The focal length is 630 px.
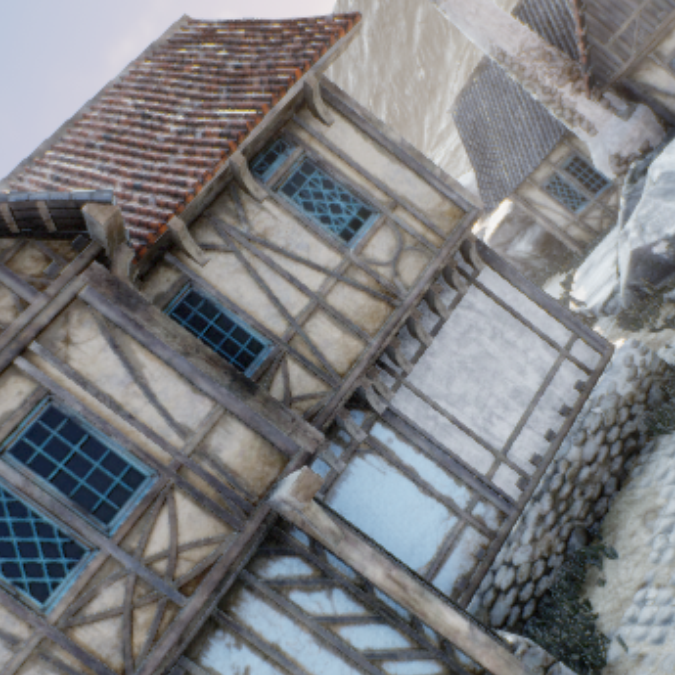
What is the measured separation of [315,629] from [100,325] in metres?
3.74

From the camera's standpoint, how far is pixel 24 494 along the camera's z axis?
5.66 m

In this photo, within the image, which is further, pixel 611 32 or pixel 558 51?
pixel 558 51

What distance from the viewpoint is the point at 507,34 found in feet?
49.9

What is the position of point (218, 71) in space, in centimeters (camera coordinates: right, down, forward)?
(-180, -393, 974)

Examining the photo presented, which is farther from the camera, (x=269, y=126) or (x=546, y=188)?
(x=546, y=188)

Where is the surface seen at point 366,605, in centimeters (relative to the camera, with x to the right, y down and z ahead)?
(30, 279, 627)

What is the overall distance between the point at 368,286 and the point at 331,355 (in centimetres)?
111

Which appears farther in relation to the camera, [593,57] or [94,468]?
[593,57]

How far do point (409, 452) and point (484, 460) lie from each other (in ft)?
3.63

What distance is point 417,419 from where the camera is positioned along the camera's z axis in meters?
8.69

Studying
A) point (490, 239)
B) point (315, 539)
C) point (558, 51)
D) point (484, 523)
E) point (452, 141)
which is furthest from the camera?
point (452, 141)

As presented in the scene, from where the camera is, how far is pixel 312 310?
815 centimetres

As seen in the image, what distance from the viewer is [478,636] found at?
5.91 m

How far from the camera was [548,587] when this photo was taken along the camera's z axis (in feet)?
26.7

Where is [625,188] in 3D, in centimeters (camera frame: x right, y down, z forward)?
(614, -311, 1389)

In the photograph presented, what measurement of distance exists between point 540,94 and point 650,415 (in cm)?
921

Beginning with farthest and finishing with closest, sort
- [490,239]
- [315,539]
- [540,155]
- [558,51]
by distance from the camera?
[490,239], [540,155], [558,51], [315,539]

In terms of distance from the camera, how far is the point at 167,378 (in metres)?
6.31

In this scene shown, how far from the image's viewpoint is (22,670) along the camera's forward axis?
5.21 meters

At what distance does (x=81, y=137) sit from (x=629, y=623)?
1012 centimetres

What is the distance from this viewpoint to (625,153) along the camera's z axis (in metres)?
15.1

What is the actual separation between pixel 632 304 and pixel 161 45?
10045 millimetres
